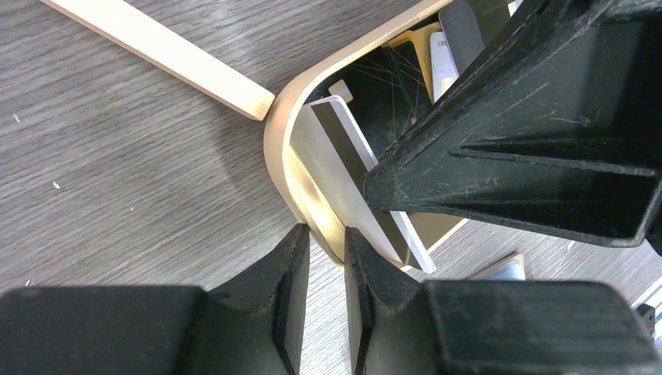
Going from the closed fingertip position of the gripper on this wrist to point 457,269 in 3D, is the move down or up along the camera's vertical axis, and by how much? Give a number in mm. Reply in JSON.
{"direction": "down", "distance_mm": 41}

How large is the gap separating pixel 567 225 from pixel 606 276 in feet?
1.11

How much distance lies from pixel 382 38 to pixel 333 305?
0.493ft

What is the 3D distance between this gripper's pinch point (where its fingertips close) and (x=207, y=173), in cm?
6.1

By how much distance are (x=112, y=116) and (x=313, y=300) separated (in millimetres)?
138

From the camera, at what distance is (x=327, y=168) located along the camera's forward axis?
149 mm

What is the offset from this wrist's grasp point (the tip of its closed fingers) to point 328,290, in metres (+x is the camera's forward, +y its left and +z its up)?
(0.052, -0.001, -0.042)

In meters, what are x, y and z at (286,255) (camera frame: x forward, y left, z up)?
(0.102, 0.013, -0.020)

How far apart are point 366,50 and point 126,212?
122 millimetres

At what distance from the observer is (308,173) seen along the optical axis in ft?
0.53

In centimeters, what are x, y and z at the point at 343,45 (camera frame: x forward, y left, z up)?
(16.9, -0.7, 7.2)

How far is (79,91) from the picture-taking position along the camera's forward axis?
0.422 ft

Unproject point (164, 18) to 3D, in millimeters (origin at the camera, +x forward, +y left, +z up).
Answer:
(135, 67, 69)

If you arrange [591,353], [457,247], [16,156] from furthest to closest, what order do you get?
[457,247], [16,156], [591,353]

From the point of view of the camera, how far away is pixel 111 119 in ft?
0.44

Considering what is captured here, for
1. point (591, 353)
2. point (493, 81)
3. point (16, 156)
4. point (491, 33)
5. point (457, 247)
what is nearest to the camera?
point (591, 353)

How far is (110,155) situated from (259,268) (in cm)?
9.2

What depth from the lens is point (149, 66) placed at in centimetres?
13.6

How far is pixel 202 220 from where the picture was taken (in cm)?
16.0

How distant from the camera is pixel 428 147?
0.341 ft

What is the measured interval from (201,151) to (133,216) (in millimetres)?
40

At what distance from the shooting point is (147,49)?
11.5 cm

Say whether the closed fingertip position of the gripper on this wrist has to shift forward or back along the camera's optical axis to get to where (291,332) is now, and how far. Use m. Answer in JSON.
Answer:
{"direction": "back", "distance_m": 0.058}

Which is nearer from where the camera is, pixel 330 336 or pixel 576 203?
pixel 576 203

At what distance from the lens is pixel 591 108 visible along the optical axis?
3.40 inches

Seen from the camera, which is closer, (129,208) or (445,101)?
(445,101)

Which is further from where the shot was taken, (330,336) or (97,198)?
(330,336)
